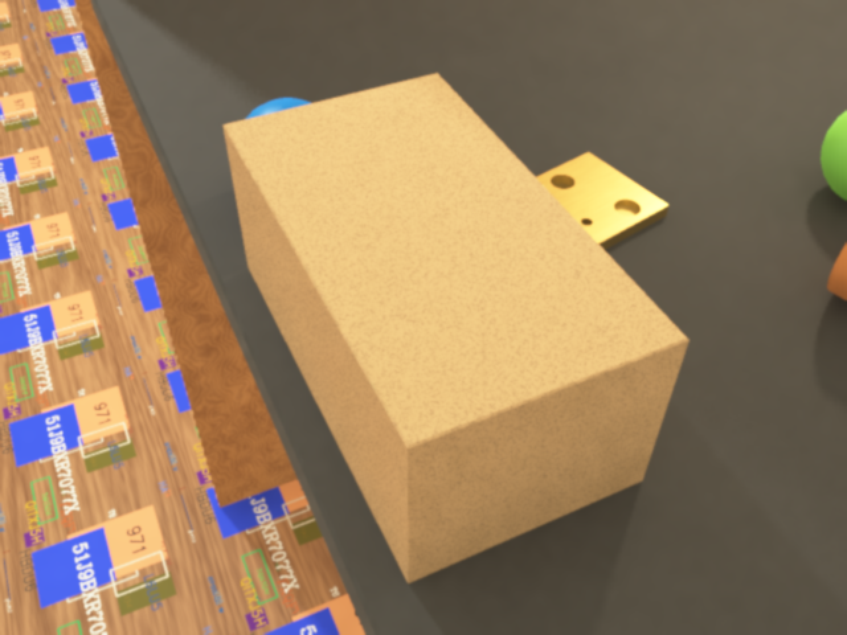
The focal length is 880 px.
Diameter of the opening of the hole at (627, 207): 0.017 m
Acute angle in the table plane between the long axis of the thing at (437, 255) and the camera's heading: 26°
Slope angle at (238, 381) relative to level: 90°
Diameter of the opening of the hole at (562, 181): 0.015 m
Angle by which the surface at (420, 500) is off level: 90°
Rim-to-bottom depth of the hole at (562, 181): 0.007 m
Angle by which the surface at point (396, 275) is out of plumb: 90°
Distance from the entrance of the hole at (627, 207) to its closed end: 0.005 m
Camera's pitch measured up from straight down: 44°
